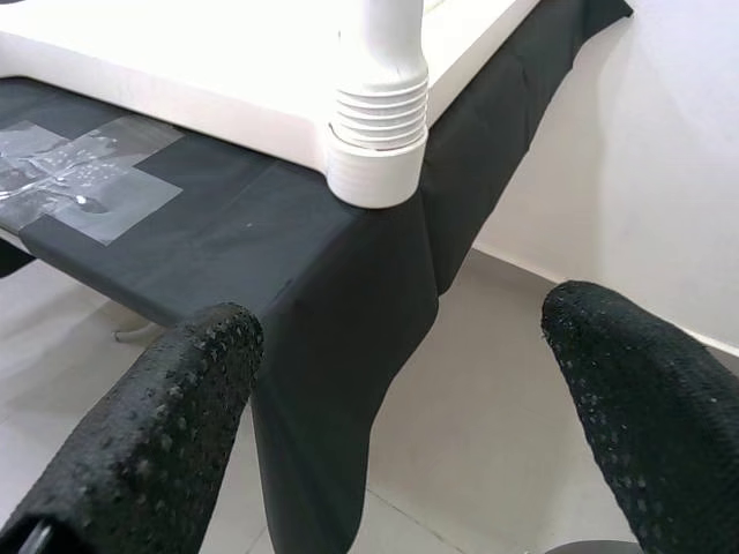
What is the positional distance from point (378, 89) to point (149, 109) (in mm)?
186

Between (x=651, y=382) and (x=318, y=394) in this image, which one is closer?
(x=651, y=382)

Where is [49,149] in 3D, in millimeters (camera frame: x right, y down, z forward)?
(-209, -82, 302)

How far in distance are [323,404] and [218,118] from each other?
19.1 cm

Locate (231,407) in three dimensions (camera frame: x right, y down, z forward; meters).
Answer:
(-0.025, 0.023, 0.083)

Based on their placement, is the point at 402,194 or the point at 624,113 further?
the point at 624,113

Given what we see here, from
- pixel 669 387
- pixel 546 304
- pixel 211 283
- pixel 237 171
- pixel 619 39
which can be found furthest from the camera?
pixel 619 39

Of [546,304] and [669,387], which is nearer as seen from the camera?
[669,387]

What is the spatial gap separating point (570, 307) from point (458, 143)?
0.850ft

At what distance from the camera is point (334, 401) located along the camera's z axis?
0.26m

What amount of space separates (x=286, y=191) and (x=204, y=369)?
0.21m

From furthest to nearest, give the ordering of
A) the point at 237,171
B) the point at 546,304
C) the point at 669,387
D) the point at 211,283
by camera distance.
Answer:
the point at 237,171, the point at 211,283, the point at 546,304, the point at 669,387

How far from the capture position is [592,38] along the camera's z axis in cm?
78.2

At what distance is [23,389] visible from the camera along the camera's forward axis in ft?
3.11

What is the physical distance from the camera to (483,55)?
364 mm

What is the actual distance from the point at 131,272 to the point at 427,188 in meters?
0.18

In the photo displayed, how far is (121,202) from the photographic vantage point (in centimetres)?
26.6

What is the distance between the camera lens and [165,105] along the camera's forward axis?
12.42 inches

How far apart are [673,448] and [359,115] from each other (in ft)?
0.69

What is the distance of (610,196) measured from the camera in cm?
96.8

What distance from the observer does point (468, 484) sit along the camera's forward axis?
0.86 metres

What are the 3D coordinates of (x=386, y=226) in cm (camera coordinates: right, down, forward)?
(0.7, -2.8, 26.9)

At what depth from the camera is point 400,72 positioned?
222 millimetres
